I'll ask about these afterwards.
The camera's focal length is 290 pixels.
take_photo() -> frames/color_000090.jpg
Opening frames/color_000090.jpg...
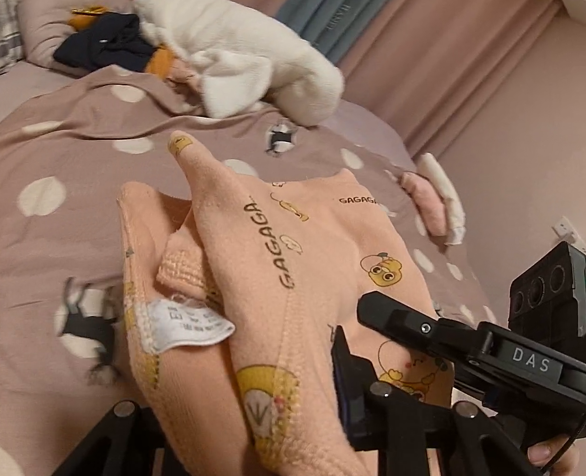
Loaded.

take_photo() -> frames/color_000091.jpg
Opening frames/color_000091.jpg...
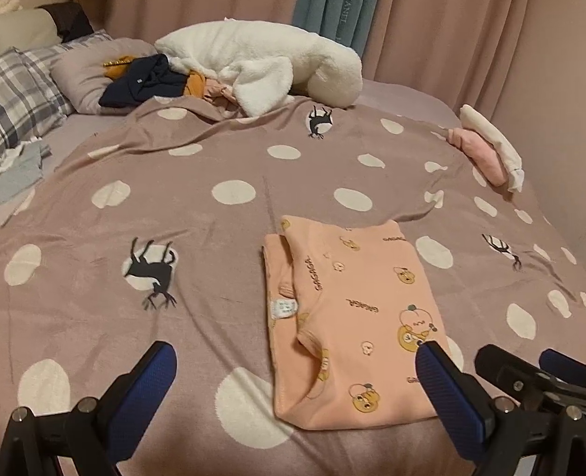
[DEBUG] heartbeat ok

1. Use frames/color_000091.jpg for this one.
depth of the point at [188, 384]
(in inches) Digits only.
7.6
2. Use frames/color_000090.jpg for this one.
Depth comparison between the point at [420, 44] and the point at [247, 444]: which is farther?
point at [420, 44]
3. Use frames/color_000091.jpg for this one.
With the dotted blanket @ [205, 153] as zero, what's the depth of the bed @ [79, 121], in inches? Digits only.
3.3
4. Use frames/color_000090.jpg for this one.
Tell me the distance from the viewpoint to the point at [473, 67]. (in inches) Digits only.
46.7
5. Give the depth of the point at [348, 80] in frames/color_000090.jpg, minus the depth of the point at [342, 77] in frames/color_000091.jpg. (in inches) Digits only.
24.9
